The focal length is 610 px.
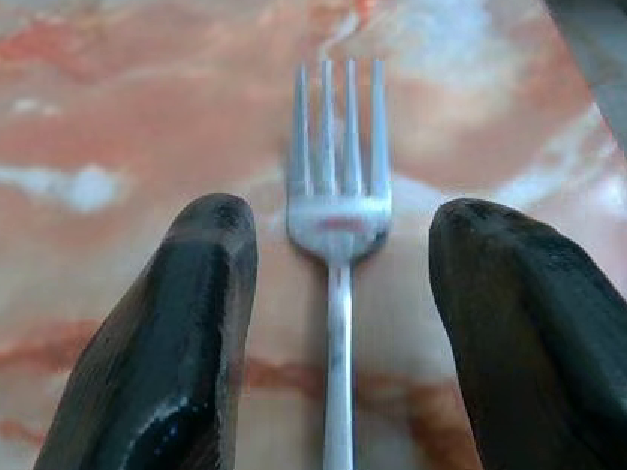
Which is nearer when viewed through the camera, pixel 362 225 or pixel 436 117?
pixel 362 225

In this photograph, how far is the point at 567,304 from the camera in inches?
2.67

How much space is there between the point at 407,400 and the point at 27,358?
0.08m

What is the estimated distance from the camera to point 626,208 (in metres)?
0.14

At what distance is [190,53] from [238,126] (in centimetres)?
4.2

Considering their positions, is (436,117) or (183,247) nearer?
(183,247)

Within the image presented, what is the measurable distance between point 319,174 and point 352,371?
51 millimetres

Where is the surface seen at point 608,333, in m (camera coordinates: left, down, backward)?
(-0.030, 0.010, -0.065)

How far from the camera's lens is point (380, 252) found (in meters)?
0.13

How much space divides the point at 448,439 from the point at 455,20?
133mm

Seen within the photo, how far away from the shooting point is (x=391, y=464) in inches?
4.01

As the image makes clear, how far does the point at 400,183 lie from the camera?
145 mm

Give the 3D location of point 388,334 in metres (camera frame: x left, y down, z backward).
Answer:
(-0.014, 0.019, -0.118)

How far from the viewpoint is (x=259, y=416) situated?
108 millimetres

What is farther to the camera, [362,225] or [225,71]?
[225,71]

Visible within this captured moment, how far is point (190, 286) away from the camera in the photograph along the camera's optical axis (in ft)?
0.22

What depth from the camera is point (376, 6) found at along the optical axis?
0.646 feet

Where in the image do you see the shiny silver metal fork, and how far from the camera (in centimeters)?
(337, 342), 11.4 centimeters
